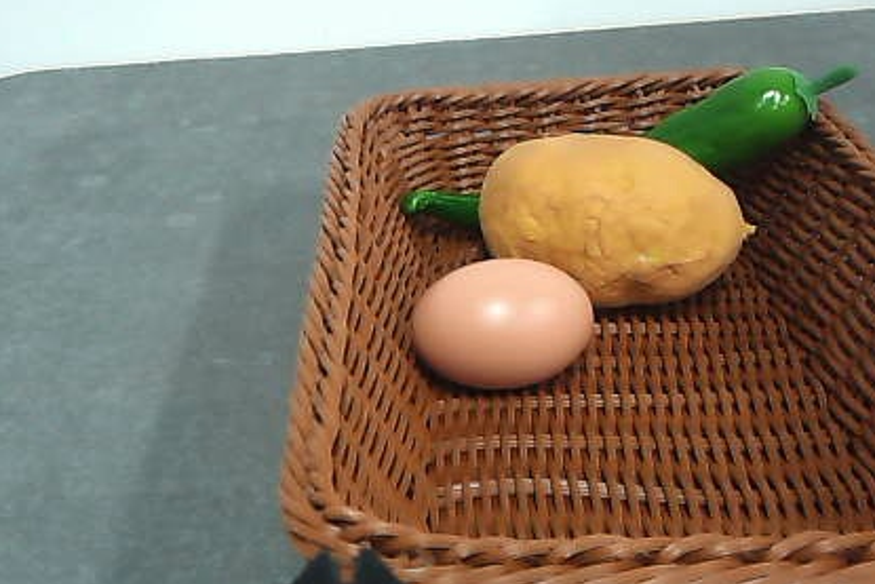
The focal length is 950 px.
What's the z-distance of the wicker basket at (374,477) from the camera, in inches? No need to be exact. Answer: 10 in.
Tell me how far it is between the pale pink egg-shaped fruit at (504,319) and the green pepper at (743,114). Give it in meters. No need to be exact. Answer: 0.14 m.
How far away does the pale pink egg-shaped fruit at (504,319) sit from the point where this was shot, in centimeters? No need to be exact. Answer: 30 cm.
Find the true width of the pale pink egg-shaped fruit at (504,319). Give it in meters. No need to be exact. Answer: 0.04 m.
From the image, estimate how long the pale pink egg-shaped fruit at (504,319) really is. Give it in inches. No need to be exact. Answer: 2 in.
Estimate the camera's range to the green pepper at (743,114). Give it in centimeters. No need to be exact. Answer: 37 cm.
